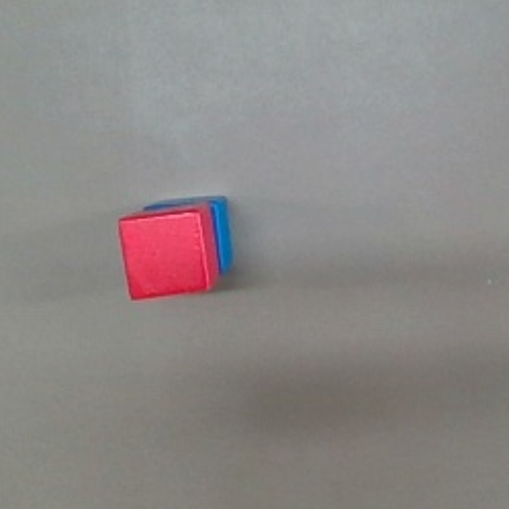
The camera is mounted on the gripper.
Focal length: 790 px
Prompt: Which side of the image centre is crowded by the red block at (x=168, y=244), right or left?
Response: left

Prompt: Within the frame, could more equal-width items be lined up side by side to the right of the red block at (x=168, y=244) than to its left?
Response: yes

